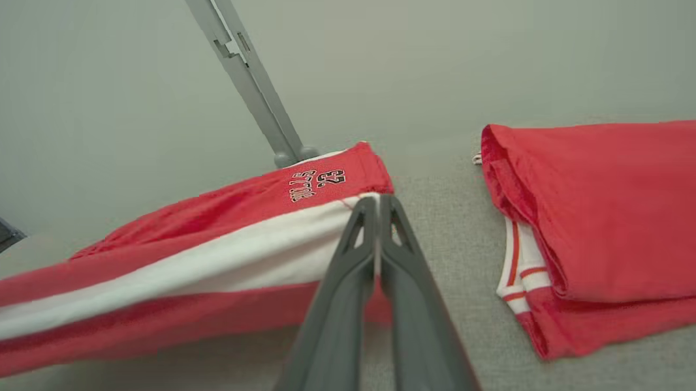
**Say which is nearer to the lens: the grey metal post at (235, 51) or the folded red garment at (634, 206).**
the folded red garment

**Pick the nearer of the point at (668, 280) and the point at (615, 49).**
the point at (668, 280)

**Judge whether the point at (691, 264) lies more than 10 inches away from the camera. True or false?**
false

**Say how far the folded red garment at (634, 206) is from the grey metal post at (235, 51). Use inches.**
about 25.6 inches

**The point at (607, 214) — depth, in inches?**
about 6.9 inches

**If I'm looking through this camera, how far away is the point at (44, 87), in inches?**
about 27.9 inches

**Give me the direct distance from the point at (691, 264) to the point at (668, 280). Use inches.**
about 0.6 inches

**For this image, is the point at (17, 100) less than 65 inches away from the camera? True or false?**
true

